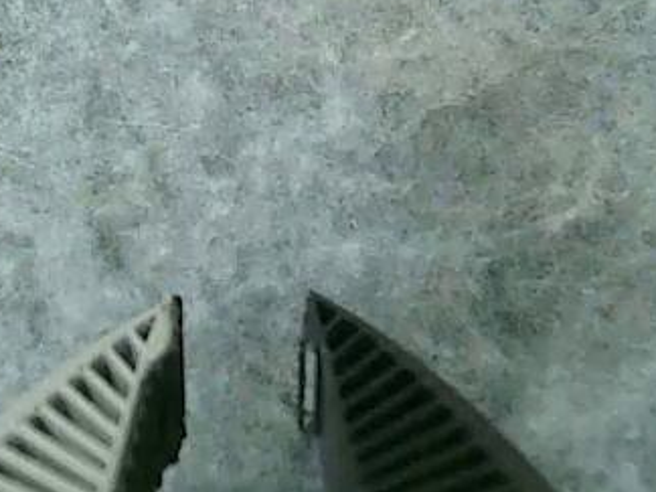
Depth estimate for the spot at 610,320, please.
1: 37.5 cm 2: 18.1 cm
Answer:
2
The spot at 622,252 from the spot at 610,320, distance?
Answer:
1.4 cm
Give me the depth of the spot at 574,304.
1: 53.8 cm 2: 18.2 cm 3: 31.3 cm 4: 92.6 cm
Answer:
2
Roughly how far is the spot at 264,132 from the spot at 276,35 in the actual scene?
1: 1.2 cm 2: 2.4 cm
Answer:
2
